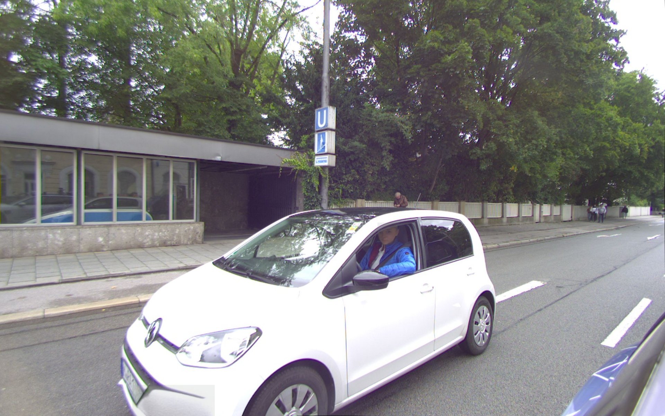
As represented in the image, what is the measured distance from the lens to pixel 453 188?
66.3 ft

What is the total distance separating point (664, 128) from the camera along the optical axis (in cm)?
3304

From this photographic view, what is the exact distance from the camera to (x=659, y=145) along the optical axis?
3266 centimetres

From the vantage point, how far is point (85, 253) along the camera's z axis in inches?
323

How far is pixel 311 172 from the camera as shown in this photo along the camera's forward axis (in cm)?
1198

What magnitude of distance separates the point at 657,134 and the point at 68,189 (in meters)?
44.0

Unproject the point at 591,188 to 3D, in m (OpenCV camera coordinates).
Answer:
(29.61, -1.65, 38.63)

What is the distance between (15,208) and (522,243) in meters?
18.0

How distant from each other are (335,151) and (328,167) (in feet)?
2.67

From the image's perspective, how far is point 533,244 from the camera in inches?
541

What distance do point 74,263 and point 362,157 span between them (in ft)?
32.1

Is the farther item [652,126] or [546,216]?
[652,126]

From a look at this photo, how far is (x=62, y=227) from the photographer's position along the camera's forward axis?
316 inches

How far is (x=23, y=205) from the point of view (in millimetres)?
10603

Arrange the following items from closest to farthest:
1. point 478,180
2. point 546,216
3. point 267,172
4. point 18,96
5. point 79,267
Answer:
point 79,267
point 18,96
point 267,172
point 478,180
point 546,216

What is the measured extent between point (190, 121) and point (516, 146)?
12.6 meters

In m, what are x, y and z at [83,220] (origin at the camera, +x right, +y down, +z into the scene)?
(-6.02, 0.39, 8.48)

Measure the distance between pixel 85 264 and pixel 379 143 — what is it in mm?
10339

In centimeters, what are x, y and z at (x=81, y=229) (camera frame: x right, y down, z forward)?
(-597, 60, 832)

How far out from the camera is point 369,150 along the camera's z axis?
1366 cm

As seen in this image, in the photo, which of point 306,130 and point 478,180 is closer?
point 306,130

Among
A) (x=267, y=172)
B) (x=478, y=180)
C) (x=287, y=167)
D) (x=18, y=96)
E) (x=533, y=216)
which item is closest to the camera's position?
(x=18, y=96)
